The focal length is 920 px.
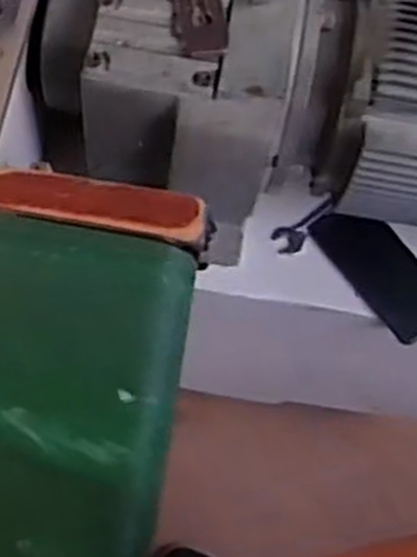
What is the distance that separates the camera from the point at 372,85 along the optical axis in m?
0.91

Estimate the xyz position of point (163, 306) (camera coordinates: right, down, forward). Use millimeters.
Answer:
(-37, 23, 766)

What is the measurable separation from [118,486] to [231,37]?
440 mm

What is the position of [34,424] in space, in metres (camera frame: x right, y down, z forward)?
(-0.134, 0.111, 0.709)

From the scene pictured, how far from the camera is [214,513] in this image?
5.347 ft

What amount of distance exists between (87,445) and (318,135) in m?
0.45

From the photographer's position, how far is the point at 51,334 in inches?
28.96

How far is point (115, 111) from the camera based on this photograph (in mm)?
918

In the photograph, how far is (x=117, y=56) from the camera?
0.86 m

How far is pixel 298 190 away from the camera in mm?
1135

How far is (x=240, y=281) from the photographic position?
1138 mm

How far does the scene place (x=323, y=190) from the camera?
3.608ft

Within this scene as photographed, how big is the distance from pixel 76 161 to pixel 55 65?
0.20m

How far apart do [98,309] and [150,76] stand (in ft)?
0.80

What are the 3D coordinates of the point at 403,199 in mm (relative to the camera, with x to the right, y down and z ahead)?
(208, -85, 990)

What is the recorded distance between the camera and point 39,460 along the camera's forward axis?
700 millimetres

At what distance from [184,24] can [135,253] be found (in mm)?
255

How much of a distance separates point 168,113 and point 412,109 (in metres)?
0.24
